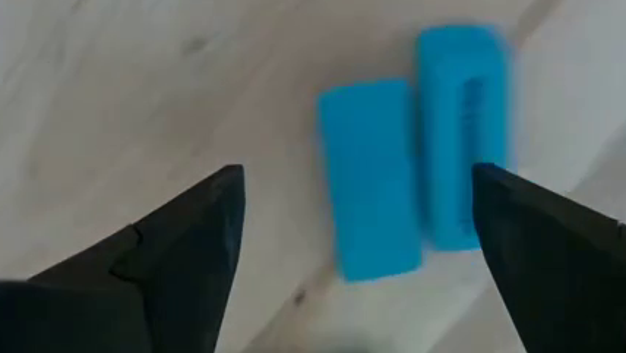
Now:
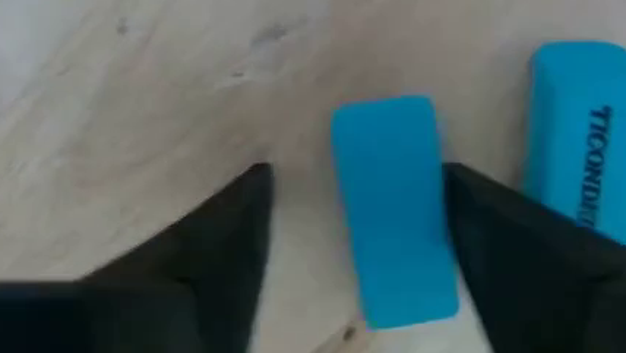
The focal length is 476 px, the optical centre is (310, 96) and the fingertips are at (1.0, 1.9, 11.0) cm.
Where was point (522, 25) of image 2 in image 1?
[405, 13]
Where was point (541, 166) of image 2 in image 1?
[428, 133]
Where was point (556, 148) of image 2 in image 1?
[438, 119]
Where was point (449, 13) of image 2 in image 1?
[343, 12]
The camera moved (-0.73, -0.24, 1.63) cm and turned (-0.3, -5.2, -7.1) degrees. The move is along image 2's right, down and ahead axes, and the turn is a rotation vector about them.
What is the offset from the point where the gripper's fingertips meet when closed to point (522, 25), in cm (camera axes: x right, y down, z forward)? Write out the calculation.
In image 1: (405, 13)
Lens distortion: small
Without the rotation = (405, 13) rotated by (0.3, 5.2, 7.1) degrees = (461, 24)
Disparity in x = 461 - 522 = -61 px
Pixels from centre = 461 - 310 = 151 px
Depth = (focal length * move right - pixels from centre * move ahead) / disparity = (476 * (-0.73) - 151 * 1.63) / (-61) = (-347.48 - 246.13) / (-61) = -593.61 / (-61) = 9.7 cm
Right of the camera = (x - centre x) * depth / focal length = (522 - 310) * 9.7 / 476 = 4.3 cm
Down from the camera = (y - centre y) * depth / focal length = (25 - 96) * 9.7 / 476 = -1.4 cm
From the fingertips = (right, down, depth) - fingertips = (4.3, -1.4, 9.7) - (1.0, 1.9, 11.0) = (3.3, -3.3, -1.3) cm
If I closed now, would that point be between the fingertips? no
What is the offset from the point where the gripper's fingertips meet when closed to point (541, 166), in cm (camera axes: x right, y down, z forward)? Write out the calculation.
In image 1: (428, 133)
Lens distortion: small
Without the rotation = (428, 133) rotated by (0.3, 5.2, 7.1) degrees = (469, 149)
Disparity in x = 469 - 541 = -72 px
Pixels from centre = 469 - 310 = 159 px
Depth = (focal length * move right - pixels from centre * move ahead) / disparity = (476 * (-0.73) - 159 * 1.63) / (-72) = (-347.48 - 259.17) / (-72) = -606.65 / (-72) = 8.4 cm
Right of the camera = (x - centre x) * depth / focal length = (541 - 310) * 8.4 / 476 = 4.1 cm
Down from the camera = (y - centre y) * depth / focal length = (166 - 96) * 8.4 / 476 = 1.2 cm
From the fingertips = (right, down, depth) - fingertips = (4.1, 1.2, 8.4) - (1.0, 1.9, 11.0) = (3.1, -0.7, -2.6) cm
If I closed now, would that point be between the fingertips? maybe
